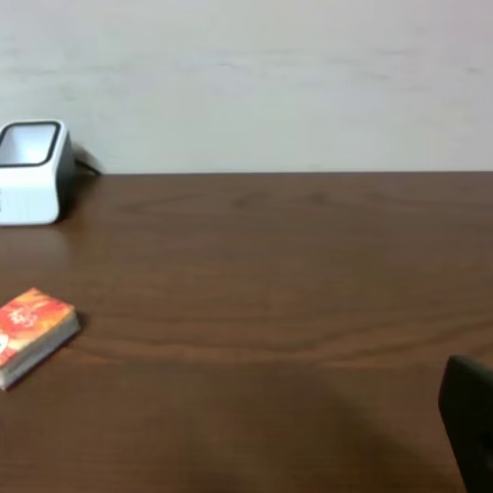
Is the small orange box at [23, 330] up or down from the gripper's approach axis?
down
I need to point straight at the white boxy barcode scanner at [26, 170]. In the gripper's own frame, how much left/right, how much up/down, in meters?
0.194 m left, then 0.054 m down
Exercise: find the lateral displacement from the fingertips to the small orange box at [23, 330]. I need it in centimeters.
12.8 cm left
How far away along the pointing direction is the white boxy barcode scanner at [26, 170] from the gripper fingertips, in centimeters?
39.4 cm
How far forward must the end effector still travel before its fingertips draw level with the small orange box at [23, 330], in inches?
7.3 in
